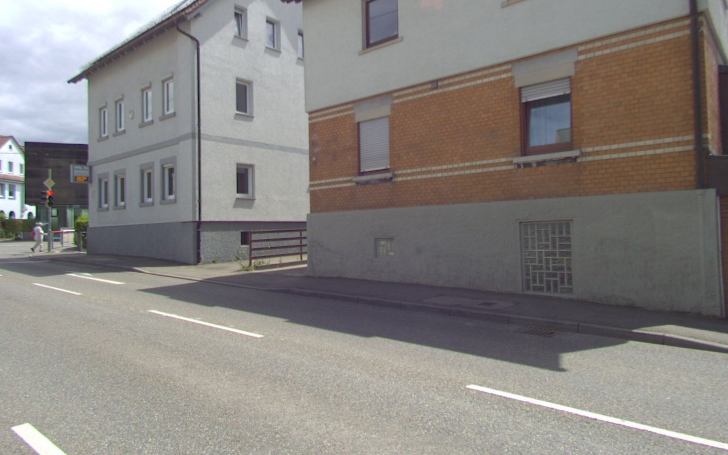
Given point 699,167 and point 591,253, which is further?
point 591,253

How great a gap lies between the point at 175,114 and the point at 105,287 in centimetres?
819

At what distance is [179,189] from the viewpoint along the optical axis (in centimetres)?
1728

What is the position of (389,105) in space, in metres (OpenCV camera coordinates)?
(0.59, -2.75, 11.56)

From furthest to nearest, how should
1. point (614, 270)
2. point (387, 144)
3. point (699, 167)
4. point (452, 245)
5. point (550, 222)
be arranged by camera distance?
point (387, 144) → point (452, 245) → point (550, 222) → point (614, 270) → point (699, 167)

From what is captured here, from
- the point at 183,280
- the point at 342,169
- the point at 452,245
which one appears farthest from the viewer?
the point at 183,280

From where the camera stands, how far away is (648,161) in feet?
27.3

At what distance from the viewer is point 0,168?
59699 mm

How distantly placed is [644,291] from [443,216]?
382 centimetres

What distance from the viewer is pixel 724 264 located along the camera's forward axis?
7747 mm

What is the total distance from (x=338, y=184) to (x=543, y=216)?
5.18m

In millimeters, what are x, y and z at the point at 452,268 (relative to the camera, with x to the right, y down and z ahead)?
(1813, 819, 10483)

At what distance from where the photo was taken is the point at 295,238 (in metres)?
20.5

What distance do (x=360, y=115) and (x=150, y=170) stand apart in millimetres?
10913

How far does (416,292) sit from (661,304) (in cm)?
402

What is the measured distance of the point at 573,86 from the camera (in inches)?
360

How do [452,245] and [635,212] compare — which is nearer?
[635,212]

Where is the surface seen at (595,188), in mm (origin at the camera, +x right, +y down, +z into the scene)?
(3979, -651, 8848)

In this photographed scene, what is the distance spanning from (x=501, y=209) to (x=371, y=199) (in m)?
3.29

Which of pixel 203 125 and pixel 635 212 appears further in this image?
pixel 203 125

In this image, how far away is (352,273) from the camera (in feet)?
40.2

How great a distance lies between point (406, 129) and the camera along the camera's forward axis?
1127 cm

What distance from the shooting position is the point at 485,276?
1005cm
